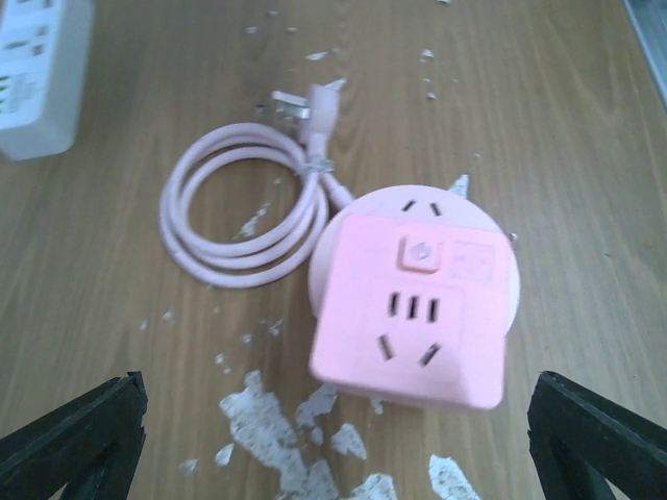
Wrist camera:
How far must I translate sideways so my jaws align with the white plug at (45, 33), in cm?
left 20.9

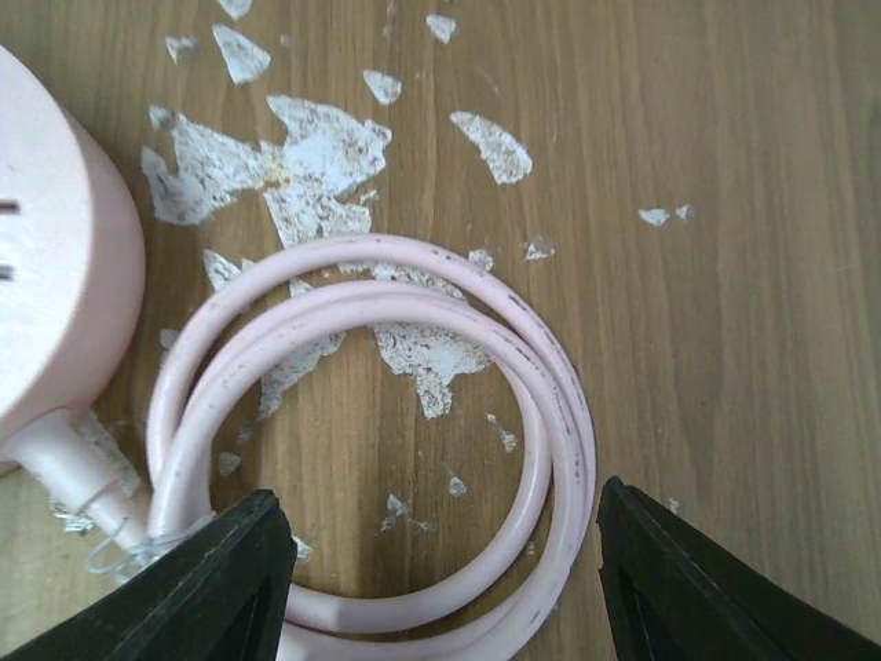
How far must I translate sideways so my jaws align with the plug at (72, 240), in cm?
left 7.0

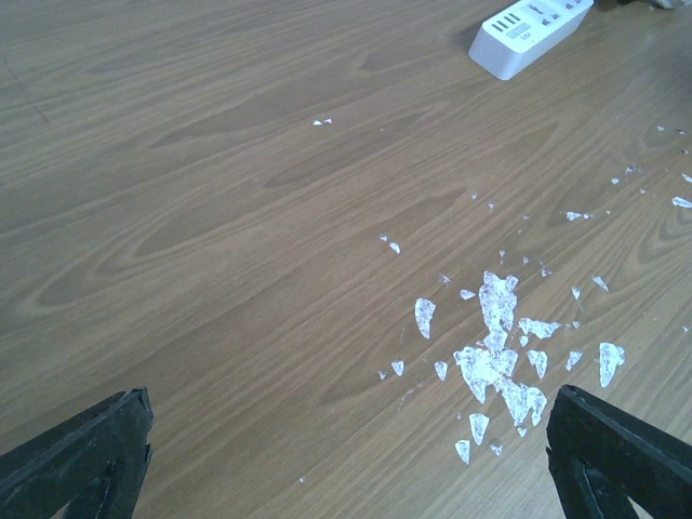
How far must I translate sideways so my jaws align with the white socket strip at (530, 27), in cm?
right 17.6

